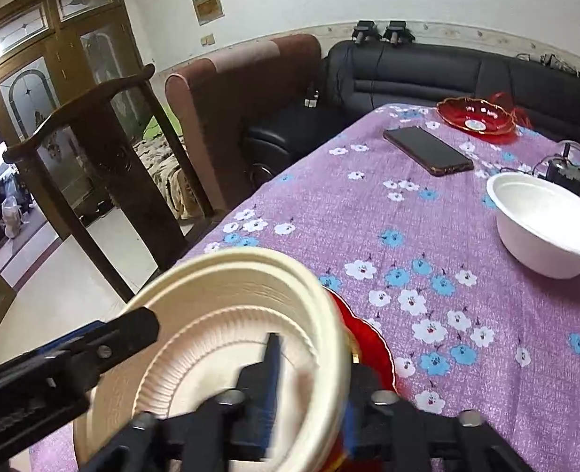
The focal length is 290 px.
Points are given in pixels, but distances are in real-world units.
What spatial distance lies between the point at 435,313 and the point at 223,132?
124.1 centimetres

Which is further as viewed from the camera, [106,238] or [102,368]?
[106,238]

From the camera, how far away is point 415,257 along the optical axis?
24.9cm

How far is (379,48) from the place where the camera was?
1.207 m

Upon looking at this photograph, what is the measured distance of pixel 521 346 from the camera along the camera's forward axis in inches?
6.25

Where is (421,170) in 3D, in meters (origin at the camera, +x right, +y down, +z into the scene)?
(0.180, -0.095, 0.364)

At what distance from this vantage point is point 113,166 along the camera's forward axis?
58.7 cm

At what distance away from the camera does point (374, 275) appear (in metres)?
0.245

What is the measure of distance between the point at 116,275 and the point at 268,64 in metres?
1.204

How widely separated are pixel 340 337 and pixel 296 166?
1.133 feet

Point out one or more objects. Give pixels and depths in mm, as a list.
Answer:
- red plate (368, 351): 144 mm
- dark phone (429, 150): 389 mm
- white bowl (546, 228): 226 mm
- small red dish (476, 117): 475 mm

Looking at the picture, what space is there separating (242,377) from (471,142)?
488mm

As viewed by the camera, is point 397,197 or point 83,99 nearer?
point 397,197

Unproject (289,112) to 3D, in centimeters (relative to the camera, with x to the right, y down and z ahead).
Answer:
(-0.8, -61.6, 135.2)

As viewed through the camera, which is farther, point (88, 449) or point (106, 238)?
point (106, 238)

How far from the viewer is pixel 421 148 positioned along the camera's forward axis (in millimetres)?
396

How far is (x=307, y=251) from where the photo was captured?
0.919ft

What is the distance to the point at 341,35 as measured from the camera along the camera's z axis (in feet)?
4.700
